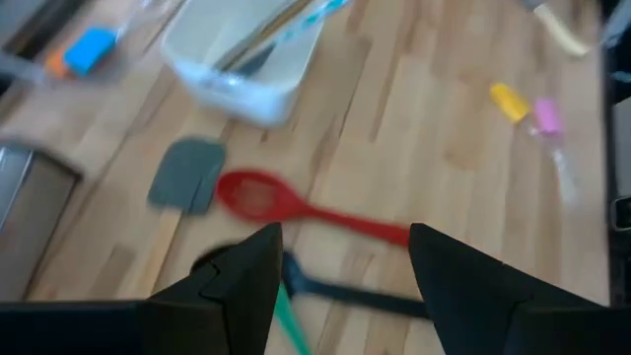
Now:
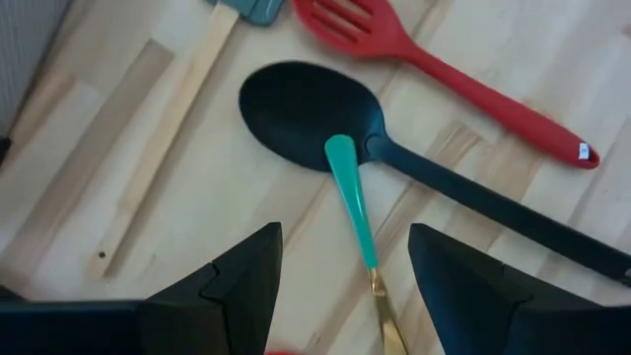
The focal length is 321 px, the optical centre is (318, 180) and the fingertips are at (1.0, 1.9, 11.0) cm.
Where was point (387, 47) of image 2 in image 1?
[291, 210]
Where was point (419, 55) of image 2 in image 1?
[314, 208]
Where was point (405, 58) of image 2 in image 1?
[305, 213]
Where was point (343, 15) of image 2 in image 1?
[256, 196]
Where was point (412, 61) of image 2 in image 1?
[310, 213]
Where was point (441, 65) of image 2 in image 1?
[332, 211]
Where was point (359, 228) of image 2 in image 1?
[301, 349]
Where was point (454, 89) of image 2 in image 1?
[343, 227]
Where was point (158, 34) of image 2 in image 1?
[122, 239]
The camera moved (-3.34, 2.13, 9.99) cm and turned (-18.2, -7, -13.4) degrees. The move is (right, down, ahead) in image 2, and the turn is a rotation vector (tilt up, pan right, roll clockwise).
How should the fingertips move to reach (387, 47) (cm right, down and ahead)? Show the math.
In image 1: (291, 210)
Lens distortion: small
Without the rotation = (291, 210) rotated by (18.2, 7, 13.4) degrees = (336, 105)
Parallax in y = 105 − 47 = 58 px
Pixels from centre = 105 − 180 = -75 px
Depth = (focal length × move down − pixels from centre × move ahead) ÷ parallax = (321 × 2.13 − (-75) × 9.99) ÷ 58 = (683.73 − (-749.25)) ÷ 58 = 1432.98 ÷ 58 = 24.7 cm
Right of the camera = (x − centre x) × depth ÷ focal length = (387 − 318) × 24.7 ÷ 321 = 5.3 cm
Down from the camera = (y − centre y) × depth ÷ focal length = (47 − 180) × 24.7 ÷ 321 = -10.2 cm
From the fingertips = (right, down, depth) − fingertips = (5.3, -10.2, 24.7) − (1.0, 1.9, 11.0) = (4.3, -12.1, 13.7) cm
If I closed now, would that point be between the fingertips? no
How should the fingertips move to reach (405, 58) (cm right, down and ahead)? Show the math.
In image 1: (305, 213)
Lens distortion: small
Without the rotation = (305, 213) rotated by (18.2, 7, 13.4) degrees = (349, 111)
Parallax in x = 349 − 405 = -56 px
Pixels from centre = 349 − 318 = 31 px
Depth = (focal length × move right − pixels from centre × move ahead) ÷ parallax = (321 × (-3.34) − 31 × 9.99) ÷ (-56) = (-1072.14 − 309.69) ÷ (-56) = -1381.83 ÷ (-56) = 24.7 cm
Right of the camera = (x − centre x) × depth ÷ focal length = (405 − 318) × 24.7 ÷ 321 = 6.7 cm
Down from the camera = (y − centre y) × depth ÷ focal length = (58 − 180) × 24.7 ÷ 321 = -9.4 cm
From the fingertips = (right, down, depth) − fingertips = (6.7, -9.4, 24.7) − (1.0, 1.9, 11.0) = (5.7, -11.3, 13.7) cm
If I closed now, would that point be between the fingertips? no
